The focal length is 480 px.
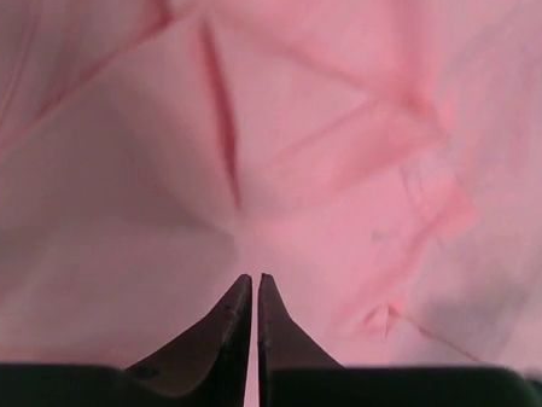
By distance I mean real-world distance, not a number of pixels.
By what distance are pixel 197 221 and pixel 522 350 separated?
1.307ft

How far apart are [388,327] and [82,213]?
188mm

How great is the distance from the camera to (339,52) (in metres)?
0.166

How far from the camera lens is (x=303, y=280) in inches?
8.03

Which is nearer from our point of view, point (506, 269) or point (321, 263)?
point (321, 263)

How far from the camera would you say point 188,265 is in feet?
0.546

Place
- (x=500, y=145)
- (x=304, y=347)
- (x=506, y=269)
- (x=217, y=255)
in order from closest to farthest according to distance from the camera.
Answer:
1. (x=304, y=347)
2. (x=217, y=255)
3. (x=500, y=145)
4. (x=506, y=269)

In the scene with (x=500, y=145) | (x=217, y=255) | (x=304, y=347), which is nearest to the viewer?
(x=304, y=347)

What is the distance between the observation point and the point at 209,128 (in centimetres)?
14.8

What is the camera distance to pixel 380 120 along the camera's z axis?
191 mm

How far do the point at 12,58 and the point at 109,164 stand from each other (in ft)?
0.118

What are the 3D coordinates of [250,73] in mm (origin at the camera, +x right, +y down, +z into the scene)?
(-6, -40, 148)

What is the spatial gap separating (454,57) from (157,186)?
0.136m

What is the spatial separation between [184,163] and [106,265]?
1.58 inches

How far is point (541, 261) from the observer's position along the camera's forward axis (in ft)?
1.166

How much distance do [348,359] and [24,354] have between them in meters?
0.166

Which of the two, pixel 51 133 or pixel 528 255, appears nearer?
pixel 51 133

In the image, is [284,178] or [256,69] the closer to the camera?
[256,69]

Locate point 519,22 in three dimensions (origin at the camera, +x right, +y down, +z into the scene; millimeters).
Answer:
(112, -81, 215)

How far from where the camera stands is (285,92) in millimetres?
159

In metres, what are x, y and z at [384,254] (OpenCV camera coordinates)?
(0.055, 0.025, 0.231)

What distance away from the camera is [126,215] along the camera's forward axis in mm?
145

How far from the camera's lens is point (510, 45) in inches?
8.63
